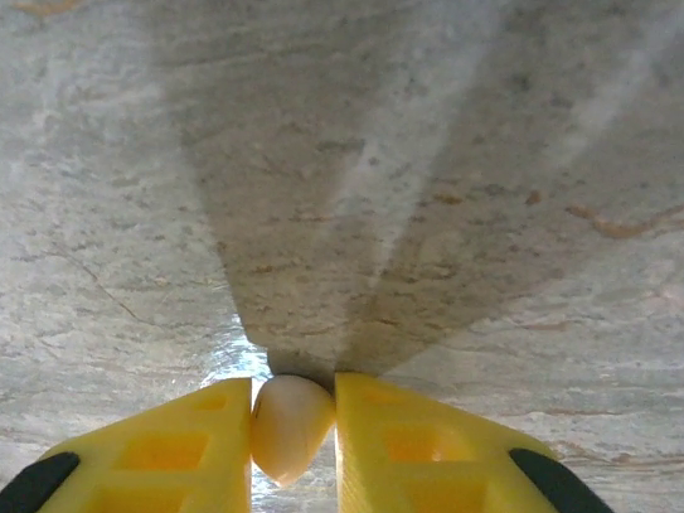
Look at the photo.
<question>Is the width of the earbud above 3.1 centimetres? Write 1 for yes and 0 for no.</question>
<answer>0</answer>
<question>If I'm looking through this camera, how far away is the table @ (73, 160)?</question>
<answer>6.4 centimetres</answer>
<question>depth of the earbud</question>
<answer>8.2 centimetres</answer>
